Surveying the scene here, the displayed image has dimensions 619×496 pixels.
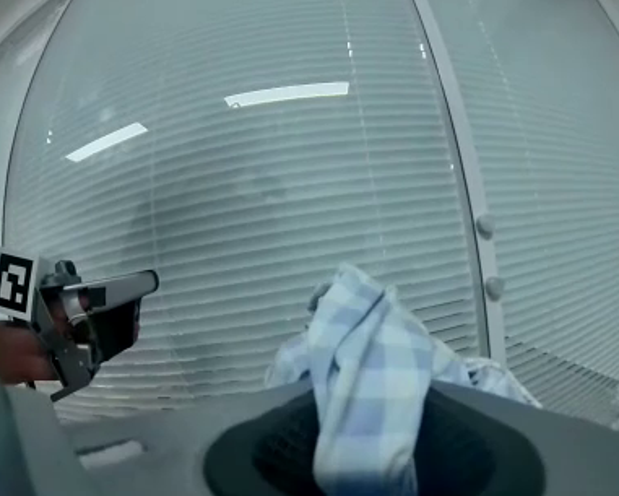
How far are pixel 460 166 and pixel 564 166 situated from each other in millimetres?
295

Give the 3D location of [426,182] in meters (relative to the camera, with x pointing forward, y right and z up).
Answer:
(0.377, 0.194, 0.114)

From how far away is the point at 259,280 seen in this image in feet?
1.345

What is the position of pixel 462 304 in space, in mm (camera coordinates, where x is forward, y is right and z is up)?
(360, 259, -100)

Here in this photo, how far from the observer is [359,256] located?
391 mm

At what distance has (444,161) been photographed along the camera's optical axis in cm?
37.0

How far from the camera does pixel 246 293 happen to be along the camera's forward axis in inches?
16.20

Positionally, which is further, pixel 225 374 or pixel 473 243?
pixel 225 374

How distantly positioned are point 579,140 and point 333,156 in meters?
0.605

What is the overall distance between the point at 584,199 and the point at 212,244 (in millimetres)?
785

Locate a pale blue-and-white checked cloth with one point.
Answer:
(364, 368)

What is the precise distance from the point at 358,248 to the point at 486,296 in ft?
0.776

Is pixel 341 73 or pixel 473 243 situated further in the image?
pixel 341 73

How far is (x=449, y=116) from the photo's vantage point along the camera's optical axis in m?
0.364

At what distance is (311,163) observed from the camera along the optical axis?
1.342ft

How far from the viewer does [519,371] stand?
32.8cm

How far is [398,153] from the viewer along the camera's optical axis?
38.7cm
